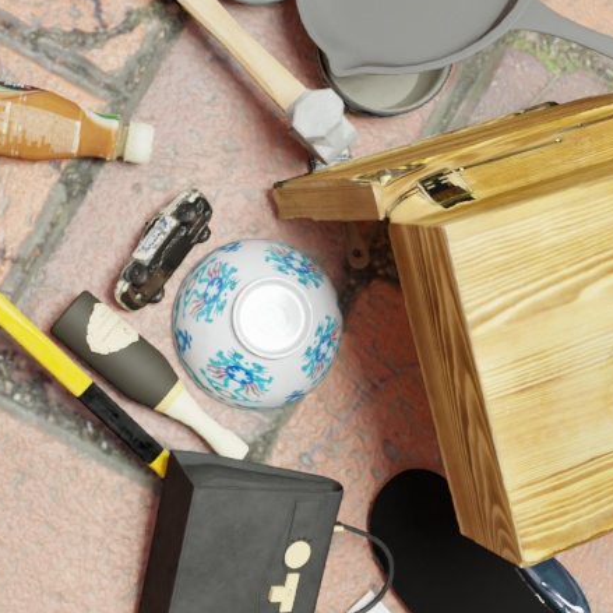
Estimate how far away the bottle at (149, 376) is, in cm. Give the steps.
Edges: (67, 307), (241, 459)
True span ≈ 18.5 cm
Span in pixels = √((241 − 67)² + (459 − 307)²) = 231 px
Focal length ≈ 1280 px
Depth = focal length × true span ÷ span in pixels = 1280 × 18.5 ÷ 231 = 102.5 cm
